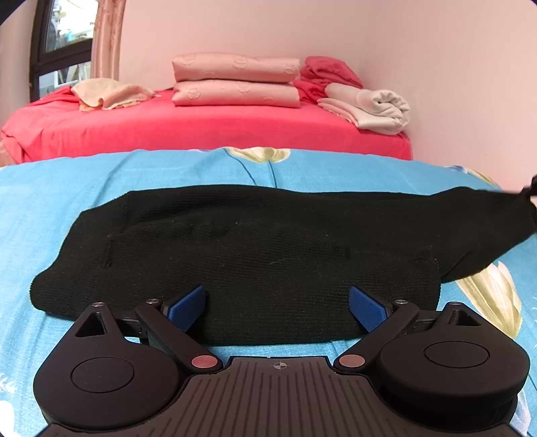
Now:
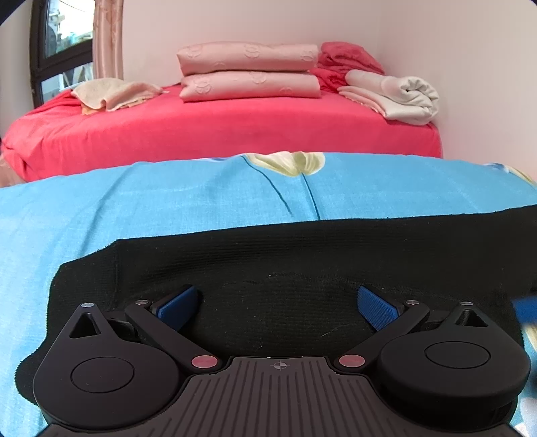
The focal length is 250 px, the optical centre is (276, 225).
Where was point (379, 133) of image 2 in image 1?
[351, 141]
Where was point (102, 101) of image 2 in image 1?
[100, 99]
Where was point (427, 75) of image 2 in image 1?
[402, 89]
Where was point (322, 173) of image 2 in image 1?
[285, 161]
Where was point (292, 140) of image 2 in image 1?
[271, 144]
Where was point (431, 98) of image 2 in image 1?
[402, 110]
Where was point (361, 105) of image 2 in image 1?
[337, 115]
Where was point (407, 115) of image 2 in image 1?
[378, 125]
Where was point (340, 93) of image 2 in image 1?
[319, 104]
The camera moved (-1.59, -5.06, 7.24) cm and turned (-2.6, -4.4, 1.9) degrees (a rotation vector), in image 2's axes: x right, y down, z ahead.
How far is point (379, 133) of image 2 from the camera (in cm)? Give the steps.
Same point in image 1: (351, 141)
Lens distortion: too large to triangulate
Estimated depth ≈ 76.1 cm
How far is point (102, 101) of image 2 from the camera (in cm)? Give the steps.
Same point in image 1: (100, 99)
Lens distortion: too large to triangulate
Estimated depth ≈ 72.0 cm
